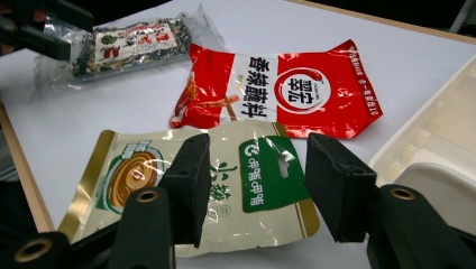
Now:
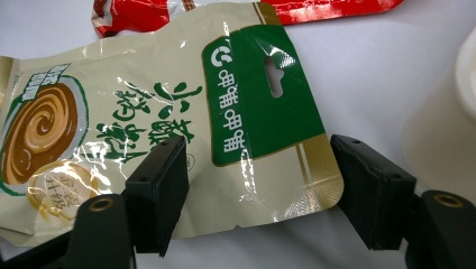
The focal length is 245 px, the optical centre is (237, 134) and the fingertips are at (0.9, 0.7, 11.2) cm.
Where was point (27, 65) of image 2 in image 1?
[123, 137]
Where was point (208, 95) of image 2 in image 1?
[241, 172]
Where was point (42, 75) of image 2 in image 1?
[134, 145]
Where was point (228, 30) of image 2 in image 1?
[256, 136]
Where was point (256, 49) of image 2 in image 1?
[273, 149]
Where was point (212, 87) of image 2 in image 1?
[244, 168]
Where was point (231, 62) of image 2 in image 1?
[257, 154]
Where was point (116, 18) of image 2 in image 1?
[184, 118]
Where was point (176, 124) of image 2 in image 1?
[219, 187]
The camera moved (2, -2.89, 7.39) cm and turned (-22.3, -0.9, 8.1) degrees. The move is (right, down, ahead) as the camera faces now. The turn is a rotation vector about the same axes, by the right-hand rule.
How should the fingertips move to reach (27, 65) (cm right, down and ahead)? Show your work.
Same point in image 1: (123, 137)
Lens distortion: small
Without the rotation = (123, 137) rotated by (22.3, 0.9, -8.1) degrees = (116, 55)
Disparity in x = 116 - 27 = 89 px
Pixels from centre = 116 - 237 = -121 px
Depth = (focal length * move right - pixels from centre * move ahead) / disparity = (245 * 2 - (-121) * 7.39) / 89 = (490 - (-894.19)) / 89 = 1384.19 / 89 = 15.6 cm
Right of the camera = (x - centre x) * depth / focal length = (27 - 237) * 15.6 / 245 = -13.4 cm
Down from the camera = (y - centre y) * depth / focal length = (65 - 134) * 15.6 / 245 = -4.4 cm
Offset = (right, down, depth) - fingertips = (-13.4, -4.4, 15.6) - (0.9, 0.7, 11.2) = (-14.3, -5.1, 4.4) cm
Would closing now pinch that exact spot? no
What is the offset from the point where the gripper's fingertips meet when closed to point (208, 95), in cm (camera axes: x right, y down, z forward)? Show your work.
Same point in image 1: (241, 172)
Lens distortion: small
Without the rotation = (241, 172) rotated by (22.3, 0.9, -8.1) degrees = (243, 74)
Disparity in x = 243 - 208 = 35 px
Pixels from centre = 243 - 237 = 6 px
Depth = (focal length * move right - pixels from centre * move ahead) / disparity = (245 * 2 - 6 * 7.39) / 35 = (490 - 44.34) / 35 = 445.66 / 35 = 12.7 cm
Right of the camera = (x - centre x) * depth / focal length = (208 - 237) * 12.7 / 245 = -1.5 cm
Down from the camera = (y - centre y) * depth / focal length = (95 - 134) * 12.7 / 245 = -2.0 cm
Offset = (right, down, depth) - fingertips = (-1.5, -2.0, 12.7) - (0.9, 0.7, 11.2) = (-2.4, -2.7, 1.5) cm
Would closing now pinch that exact spot? no
